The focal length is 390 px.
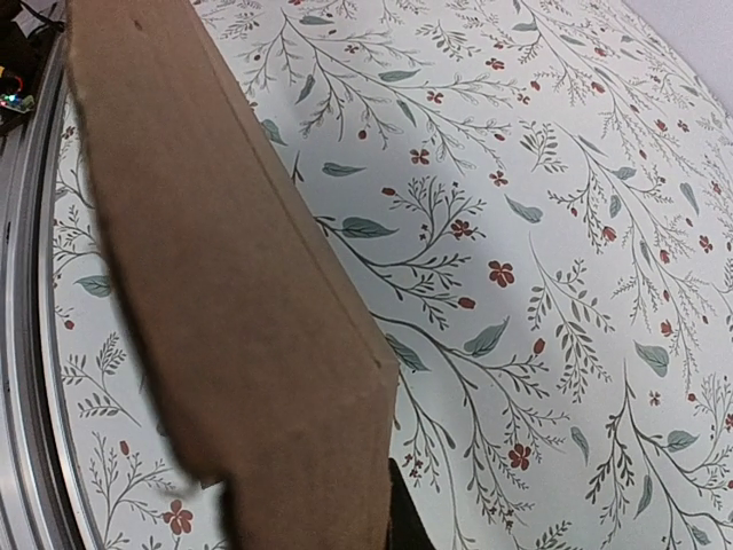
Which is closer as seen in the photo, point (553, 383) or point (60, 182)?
point (553, 383)

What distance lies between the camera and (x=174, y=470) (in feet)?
0.56

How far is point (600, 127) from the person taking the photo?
27.3 centimetres

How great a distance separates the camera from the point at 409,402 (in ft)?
0.63

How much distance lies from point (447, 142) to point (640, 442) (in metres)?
0.23

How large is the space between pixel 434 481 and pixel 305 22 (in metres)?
0.37

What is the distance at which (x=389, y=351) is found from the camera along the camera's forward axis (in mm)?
202

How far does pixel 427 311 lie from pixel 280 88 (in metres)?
0.20

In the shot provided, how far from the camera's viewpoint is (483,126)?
263 mm

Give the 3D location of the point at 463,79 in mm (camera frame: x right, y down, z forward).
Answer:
(77, -155, 282)

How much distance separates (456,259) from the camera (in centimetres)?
22.2

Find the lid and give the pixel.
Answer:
(229, 287)

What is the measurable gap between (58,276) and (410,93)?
0.29m

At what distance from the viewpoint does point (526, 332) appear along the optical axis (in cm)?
20.7

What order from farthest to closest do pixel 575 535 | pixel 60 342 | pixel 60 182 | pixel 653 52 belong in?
1. pixel 653 52
2. pixel 60 182
3. pixel 60 342
4. pixel 575 535

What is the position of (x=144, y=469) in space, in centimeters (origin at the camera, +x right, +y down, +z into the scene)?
(-12.2, 10.7, 17.0)

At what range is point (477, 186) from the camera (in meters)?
0.24

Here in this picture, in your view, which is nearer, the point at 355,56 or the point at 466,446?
the point at 466,446
